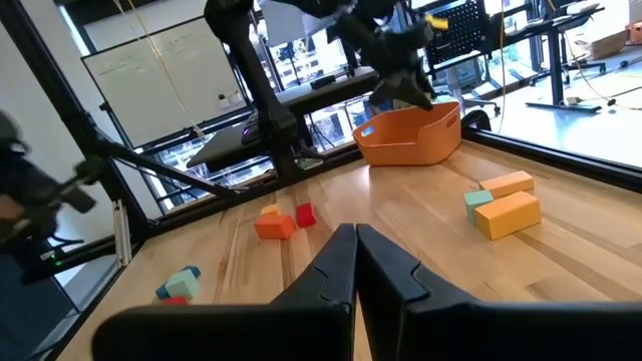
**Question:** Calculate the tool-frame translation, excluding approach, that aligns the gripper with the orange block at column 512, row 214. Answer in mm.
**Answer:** Right 189 mm, down 101 mm

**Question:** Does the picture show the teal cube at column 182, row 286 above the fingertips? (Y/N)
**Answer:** N

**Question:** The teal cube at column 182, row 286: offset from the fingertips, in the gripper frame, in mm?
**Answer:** Left 210 mm, down 234 mm, forward 269 mm

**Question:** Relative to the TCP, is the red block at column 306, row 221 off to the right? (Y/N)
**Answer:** N

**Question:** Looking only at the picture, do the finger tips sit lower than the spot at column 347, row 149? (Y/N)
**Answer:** Y

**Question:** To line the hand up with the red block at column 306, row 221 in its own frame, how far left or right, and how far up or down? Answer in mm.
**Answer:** Left 47 mm, down 195 mm

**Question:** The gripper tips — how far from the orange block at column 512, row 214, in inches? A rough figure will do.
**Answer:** 12 in

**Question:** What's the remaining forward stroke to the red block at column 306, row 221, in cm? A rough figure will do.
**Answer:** 39 cm

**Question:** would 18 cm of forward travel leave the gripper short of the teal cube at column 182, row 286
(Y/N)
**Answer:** Y

